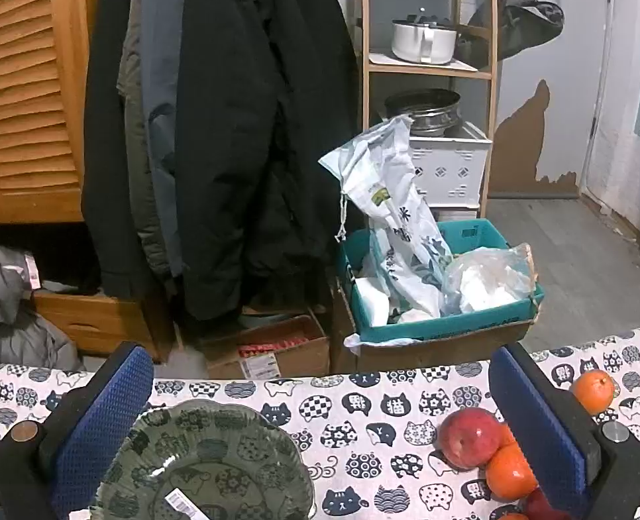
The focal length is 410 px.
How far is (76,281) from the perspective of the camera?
923 millimetres

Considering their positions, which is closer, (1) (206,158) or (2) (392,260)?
(1) (206,158)

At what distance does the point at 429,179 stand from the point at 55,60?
80.0cm

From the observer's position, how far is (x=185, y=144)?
56.7 cm

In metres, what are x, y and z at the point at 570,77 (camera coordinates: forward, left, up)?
(1.469, -1.159, 0.809)

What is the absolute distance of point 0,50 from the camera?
0.524 metres

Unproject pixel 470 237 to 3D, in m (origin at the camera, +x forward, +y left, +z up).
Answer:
(0.881, -0.341, 0.047)

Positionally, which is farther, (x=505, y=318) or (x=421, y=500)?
(x=505, y=318)

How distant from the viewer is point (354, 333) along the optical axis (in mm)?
684

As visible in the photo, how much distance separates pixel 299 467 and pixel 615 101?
1994 mm

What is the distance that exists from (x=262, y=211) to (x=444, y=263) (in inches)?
13.93

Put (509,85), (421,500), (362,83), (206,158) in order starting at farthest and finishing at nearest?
(509,85) → (362,83) → (206,158) → (421,500)

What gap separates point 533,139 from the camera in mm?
1649

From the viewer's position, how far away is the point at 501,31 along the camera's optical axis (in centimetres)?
76.9

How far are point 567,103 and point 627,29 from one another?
49.9 centimetres

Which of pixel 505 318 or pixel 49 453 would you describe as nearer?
pixel 49 453

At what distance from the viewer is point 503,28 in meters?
0.762

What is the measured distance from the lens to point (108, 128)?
22.78 inches

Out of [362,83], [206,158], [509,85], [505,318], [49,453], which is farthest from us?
[509,85]

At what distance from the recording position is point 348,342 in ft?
2.192

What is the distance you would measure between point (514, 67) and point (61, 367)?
6.383 feet

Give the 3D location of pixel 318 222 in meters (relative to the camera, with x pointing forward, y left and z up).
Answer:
(0.717, 0.003, 0.066)

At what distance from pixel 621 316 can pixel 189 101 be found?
1.416 metres
